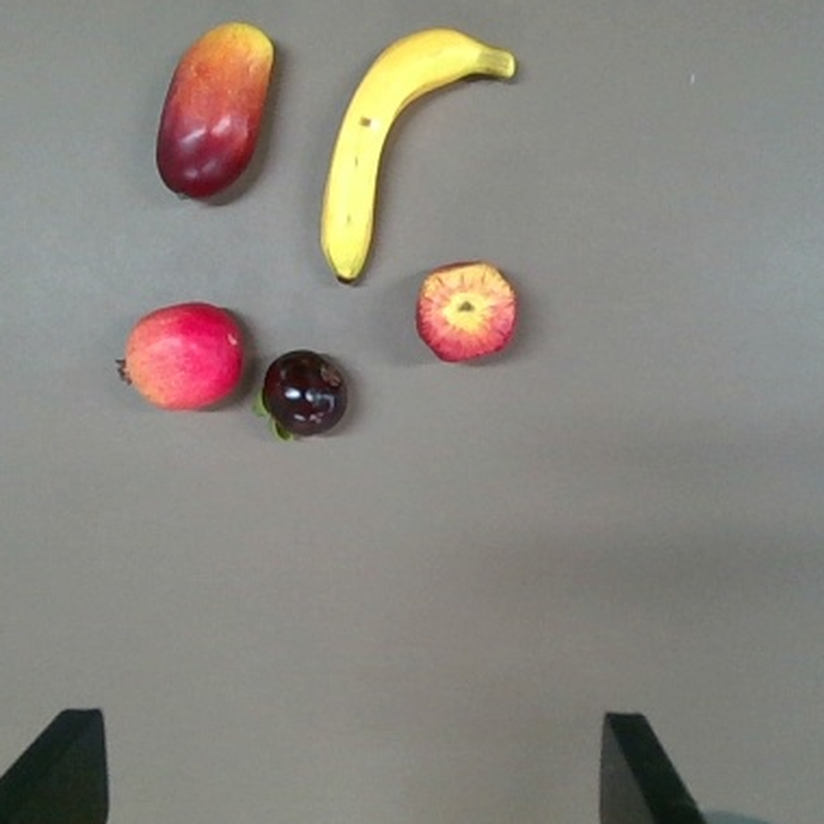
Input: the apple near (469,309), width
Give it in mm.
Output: I'd say 66 mm.
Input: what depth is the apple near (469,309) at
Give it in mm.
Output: Estimated at 552 mm.
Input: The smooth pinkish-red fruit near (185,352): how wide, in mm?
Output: That'd be about 79 mm.
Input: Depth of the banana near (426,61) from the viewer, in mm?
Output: 561 mm.
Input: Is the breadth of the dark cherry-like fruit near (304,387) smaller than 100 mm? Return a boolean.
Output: True
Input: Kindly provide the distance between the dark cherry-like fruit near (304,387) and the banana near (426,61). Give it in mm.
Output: Close to 233 mm.
